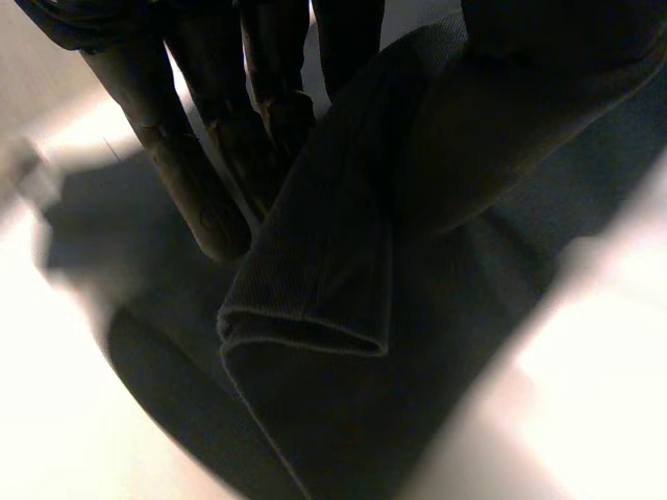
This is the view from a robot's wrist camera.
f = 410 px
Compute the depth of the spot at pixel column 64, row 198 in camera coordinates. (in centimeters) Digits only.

40.7

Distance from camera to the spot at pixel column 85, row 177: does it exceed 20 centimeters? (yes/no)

Yes

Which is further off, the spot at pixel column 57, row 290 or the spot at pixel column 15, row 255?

spot at pixel column 15, row 255

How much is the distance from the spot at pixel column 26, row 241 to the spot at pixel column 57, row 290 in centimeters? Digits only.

10.8

